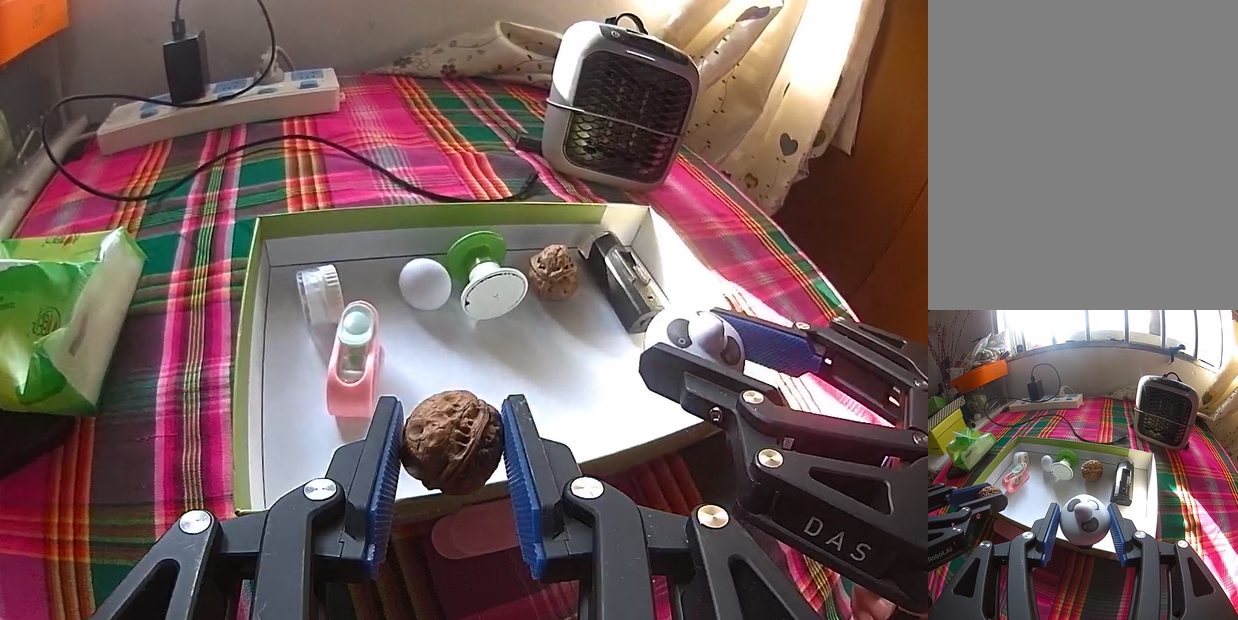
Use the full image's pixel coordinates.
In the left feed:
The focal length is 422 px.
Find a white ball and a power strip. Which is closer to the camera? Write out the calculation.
White ball: pixel (424, 283), depth ≈ 19.9 cm
Power strip: pixel (225, 110), depth ≈ 32.2 cm
Compare the depths: 19.9 < 32.2
Closer: white ball
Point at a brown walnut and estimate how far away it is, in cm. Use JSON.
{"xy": [450, 441], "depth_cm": 10.2}
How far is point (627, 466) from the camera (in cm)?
15.5
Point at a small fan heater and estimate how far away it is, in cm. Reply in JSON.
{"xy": [621, 110], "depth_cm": 27.8}
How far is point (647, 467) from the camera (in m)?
0.168
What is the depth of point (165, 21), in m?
0.342
